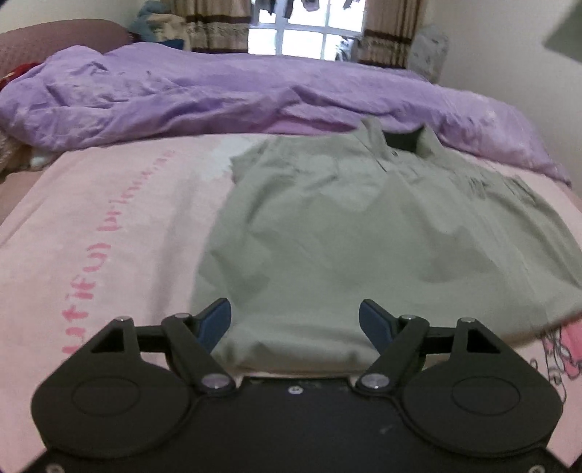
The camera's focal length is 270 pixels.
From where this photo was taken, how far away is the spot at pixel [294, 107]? ~497 mm
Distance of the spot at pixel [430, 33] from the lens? ~1786 mm
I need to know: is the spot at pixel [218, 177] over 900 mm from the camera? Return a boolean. false
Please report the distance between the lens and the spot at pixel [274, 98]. ~494 mm
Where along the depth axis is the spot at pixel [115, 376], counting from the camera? ~51 mm
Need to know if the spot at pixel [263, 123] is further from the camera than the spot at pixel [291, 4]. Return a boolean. false
